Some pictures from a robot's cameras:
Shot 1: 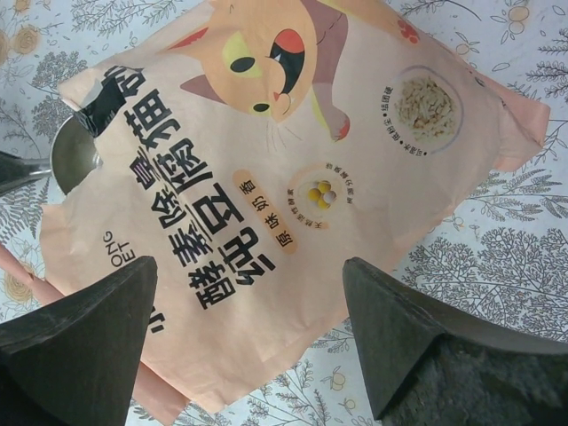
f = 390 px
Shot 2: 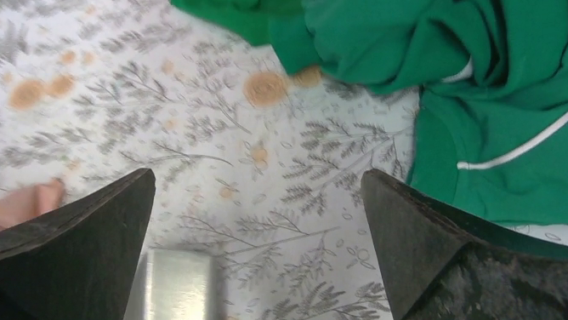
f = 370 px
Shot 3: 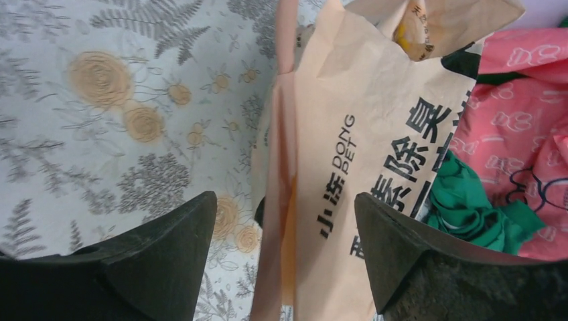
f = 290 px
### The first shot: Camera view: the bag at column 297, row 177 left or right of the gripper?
Right

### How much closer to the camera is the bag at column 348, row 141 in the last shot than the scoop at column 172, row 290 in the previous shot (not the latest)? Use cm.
9.4 cm

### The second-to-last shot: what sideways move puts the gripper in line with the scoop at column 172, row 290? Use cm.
Left by 5.8 cm

